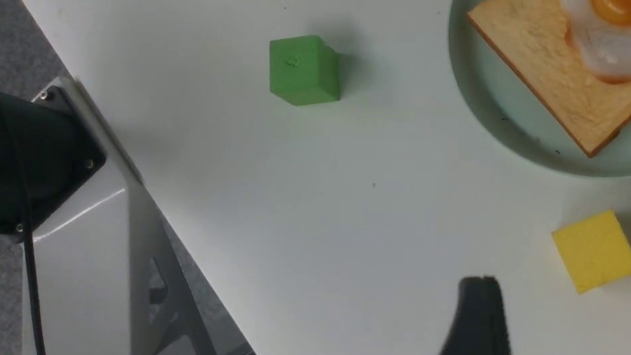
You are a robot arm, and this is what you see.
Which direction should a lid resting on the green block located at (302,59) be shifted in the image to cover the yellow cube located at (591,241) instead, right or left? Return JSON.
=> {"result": "right"}
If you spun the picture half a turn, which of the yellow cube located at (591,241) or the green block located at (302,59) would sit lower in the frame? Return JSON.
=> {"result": "the green block"}
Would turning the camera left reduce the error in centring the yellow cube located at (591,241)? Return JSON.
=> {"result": "no"}
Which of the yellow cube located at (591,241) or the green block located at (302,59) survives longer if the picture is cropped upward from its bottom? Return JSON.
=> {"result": "the green block"}
